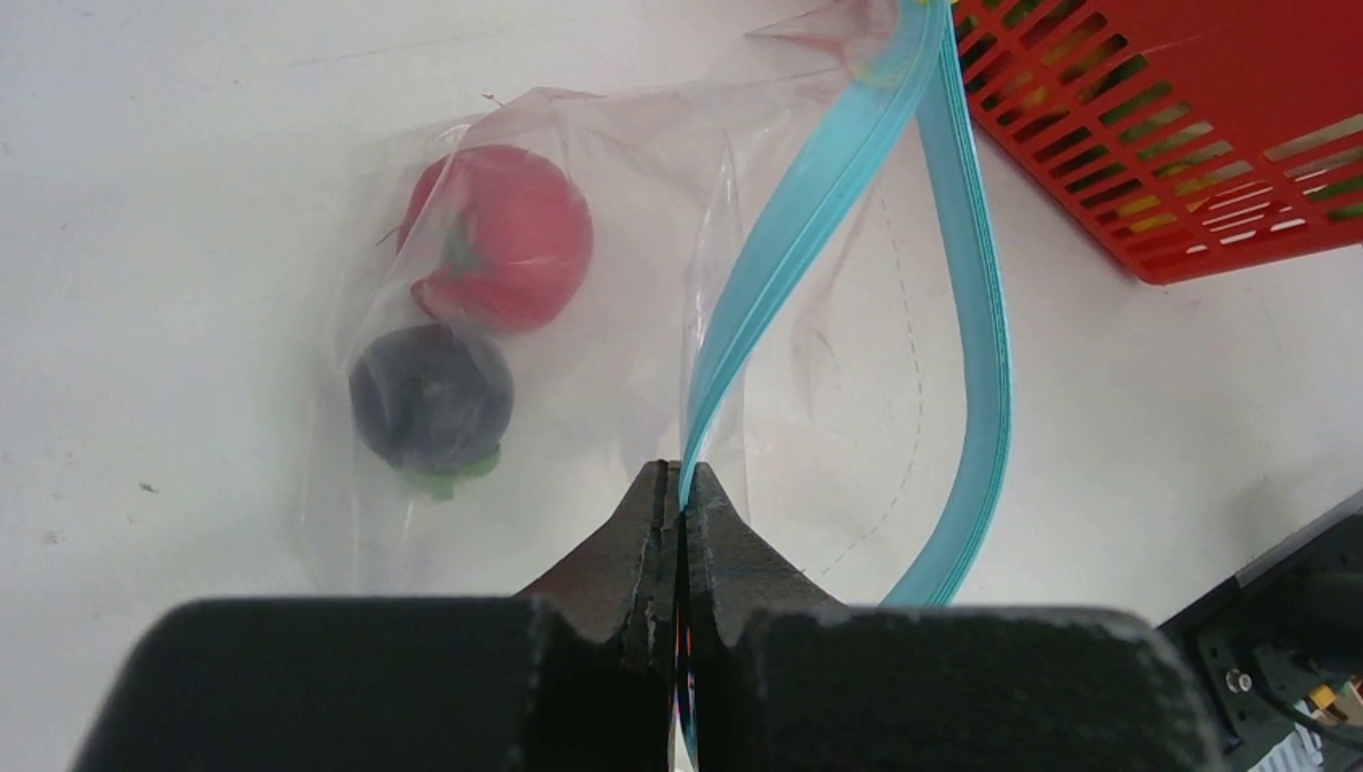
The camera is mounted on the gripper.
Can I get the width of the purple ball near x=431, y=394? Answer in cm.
7.1 cm
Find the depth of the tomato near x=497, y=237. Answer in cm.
33.6 cm
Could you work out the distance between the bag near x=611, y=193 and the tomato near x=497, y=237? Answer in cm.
7.0 cm
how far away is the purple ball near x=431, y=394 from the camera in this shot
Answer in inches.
12.5 in
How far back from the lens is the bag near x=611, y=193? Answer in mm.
372 mm
